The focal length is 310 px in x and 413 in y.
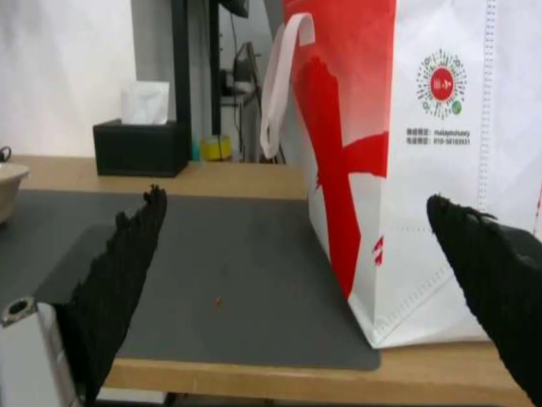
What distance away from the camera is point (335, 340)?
0.339 meters

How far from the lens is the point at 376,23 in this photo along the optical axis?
0.915 ft

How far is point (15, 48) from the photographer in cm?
89.0

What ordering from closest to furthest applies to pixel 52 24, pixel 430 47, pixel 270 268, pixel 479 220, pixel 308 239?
pixel 479 220
pixel 430 47
pixel 270 268
pixel 308 239
pixel 52 24

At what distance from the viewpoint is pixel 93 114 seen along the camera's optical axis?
923 mm

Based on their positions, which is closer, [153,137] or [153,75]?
[153,137]

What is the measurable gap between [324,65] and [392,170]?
0.351 feet

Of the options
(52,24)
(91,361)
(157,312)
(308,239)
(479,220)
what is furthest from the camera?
(52,24)

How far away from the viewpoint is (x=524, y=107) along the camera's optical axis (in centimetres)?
28.4

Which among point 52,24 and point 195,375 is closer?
point 195,375

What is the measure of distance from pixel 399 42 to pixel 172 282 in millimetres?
340

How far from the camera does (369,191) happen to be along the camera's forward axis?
301 mm

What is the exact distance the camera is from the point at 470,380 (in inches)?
12.00

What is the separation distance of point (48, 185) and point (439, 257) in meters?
0.795

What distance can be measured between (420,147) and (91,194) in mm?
651

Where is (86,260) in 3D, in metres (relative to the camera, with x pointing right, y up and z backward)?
(-0.048, -0.011, -0.081)

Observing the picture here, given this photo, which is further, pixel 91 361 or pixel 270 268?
pixel 270 268

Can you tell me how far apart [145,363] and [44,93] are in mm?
892

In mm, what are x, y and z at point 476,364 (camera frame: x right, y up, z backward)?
(210, -124, -318)

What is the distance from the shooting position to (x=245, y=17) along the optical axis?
1624mm

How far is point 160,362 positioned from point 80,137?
82.8 centimetres

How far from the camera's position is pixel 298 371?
308mm

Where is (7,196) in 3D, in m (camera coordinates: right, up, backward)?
(-0.441, 0.009, -0.514)
